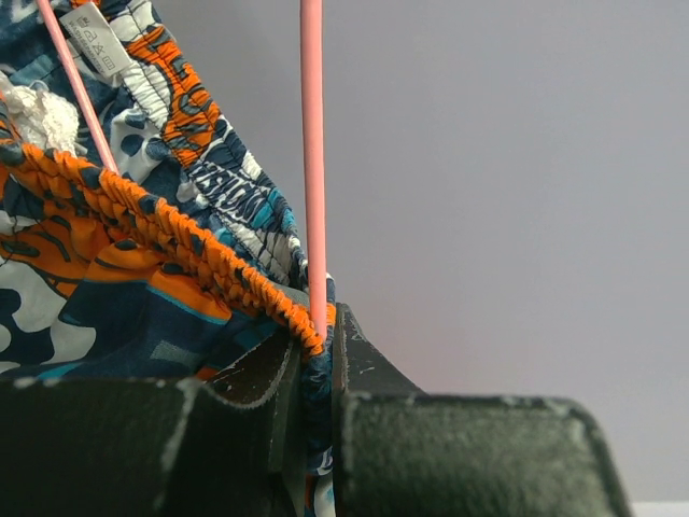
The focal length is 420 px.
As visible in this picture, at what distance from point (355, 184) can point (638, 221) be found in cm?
29.3

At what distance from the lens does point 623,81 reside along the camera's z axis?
35.1 cm

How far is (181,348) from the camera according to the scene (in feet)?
0.484

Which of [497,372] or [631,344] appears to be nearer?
[631,344]

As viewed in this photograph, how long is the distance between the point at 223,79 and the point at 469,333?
0.434 meters

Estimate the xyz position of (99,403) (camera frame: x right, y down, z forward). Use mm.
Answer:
(-19, 11, 33)

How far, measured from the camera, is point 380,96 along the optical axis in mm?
406

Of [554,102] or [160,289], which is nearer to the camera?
[160,289]

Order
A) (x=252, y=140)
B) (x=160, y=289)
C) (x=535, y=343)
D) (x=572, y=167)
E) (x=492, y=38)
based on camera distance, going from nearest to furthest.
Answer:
1. (x=160, y=289)
2. (x=492, y=38)
3. (x=572, y=167)
4. (x=252, y=140)
5. (x=535, y=343)

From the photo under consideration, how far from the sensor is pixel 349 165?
460mm

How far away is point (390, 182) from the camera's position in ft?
1.514

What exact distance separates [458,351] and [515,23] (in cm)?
41.2

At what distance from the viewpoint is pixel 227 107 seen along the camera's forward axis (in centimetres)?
45.2

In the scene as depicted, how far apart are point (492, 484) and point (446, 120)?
0.415 m

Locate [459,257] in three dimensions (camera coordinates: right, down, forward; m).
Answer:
(0.138, -0.004, 0.500)

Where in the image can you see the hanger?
[313,162]

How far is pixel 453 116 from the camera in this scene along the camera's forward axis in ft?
1.319

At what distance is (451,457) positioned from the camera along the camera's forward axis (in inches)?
1.20
